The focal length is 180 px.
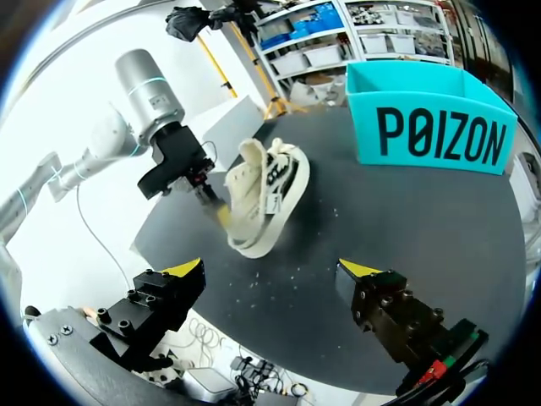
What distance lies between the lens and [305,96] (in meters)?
2.214

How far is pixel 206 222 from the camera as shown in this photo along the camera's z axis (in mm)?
436

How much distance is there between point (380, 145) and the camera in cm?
27.7

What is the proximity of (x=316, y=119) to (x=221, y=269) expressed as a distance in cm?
50.7

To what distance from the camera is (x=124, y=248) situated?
3.511 ft

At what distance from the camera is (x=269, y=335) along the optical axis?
0.684 feet

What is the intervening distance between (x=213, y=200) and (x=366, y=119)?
0.289 meters

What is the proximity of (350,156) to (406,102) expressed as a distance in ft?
0.608

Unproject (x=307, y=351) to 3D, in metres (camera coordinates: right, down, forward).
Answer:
(0.048, 0.202, 0.173)

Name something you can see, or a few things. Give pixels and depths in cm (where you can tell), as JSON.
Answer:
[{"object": "table", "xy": [406, 255], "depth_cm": 19.4}, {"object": "teal shoebox", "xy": [431, 127]}, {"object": "shoe", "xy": [266, 199], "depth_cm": 29.3}]

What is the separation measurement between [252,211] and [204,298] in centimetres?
19.8

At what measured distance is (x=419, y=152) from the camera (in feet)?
0.785

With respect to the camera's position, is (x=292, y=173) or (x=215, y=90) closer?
(x=292, y=173)

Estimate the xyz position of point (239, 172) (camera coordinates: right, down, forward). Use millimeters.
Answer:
(-61, -55, 336)

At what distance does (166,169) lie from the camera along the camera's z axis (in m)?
0.213

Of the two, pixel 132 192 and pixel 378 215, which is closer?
pixel 378 215

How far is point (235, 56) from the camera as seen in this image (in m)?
1.633

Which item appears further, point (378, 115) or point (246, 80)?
point (246, 80)
